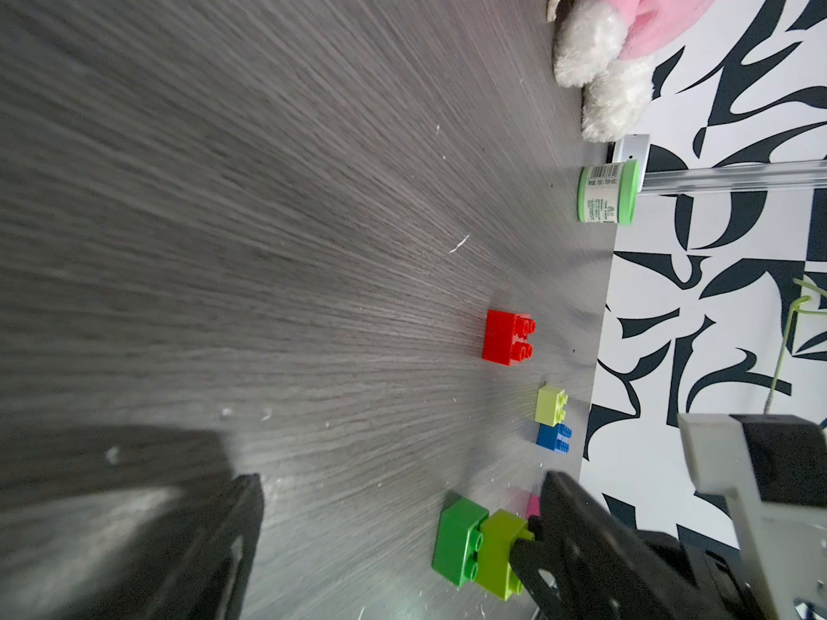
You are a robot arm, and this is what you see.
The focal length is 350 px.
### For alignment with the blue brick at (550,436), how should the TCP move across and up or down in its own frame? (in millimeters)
right: 168 / down: 205

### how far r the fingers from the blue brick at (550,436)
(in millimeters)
337

